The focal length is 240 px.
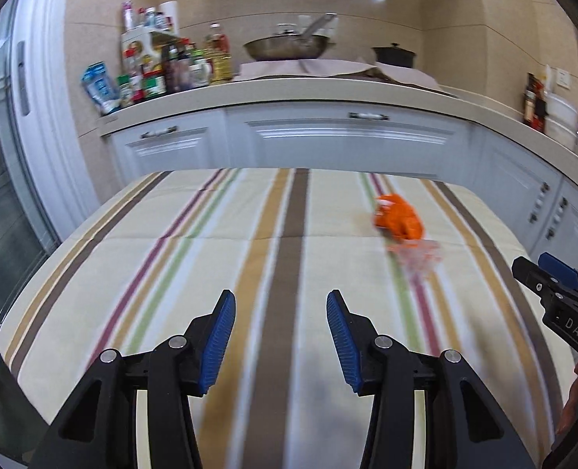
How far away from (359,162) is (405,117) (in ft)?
0.673

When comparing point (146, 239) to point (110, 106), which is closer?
point (146, 239)

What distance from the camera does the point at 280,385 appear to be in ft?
0.501

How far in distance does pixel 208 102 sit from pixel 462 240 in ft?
2.084

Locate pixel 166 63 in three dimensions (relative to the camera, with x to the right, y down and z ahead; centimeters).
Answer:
(-37.3, -53.1, 53.2)

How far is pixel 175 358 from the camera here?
0.066 m

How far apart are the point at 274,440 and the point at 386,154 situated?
0.729 meters

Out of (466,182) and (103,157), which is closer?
(103,157)

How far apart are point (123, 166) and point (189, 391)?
2.638 ft

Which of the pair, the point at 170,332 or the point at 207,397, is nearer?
the point at 207,397

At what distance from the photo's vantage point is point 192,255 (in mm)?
269

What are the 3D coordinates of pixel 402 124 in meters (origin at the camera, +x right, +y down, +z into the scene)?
(0.340, -0.327, 0.608)

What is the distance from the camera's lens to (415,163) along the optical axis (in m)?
0.683

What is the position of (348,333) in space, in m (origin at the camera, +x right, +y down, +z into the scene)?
(0.022, 0.036, 0.082)

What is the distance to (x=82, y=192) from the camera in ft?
1.592

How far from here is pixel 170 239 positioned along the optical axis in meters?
0.297

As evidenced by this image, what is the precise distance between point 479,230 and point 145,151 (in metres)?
0.834

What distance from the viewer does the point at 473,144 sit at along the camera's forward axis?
0.610 meters

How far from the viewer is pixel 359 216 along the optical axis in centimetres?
32.4

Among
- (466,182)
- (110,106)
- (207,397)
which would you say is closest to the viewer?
(207,397)

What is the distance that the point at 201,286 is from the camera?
233 mm

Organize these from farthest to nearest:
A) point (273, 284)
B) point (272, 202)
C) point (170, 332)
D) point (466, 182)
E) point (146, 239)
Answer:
point (466, 182), point (272, 202), point (146, 239), point (273, 284), point (170, 332)

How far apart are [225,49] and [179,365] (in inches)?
39.87
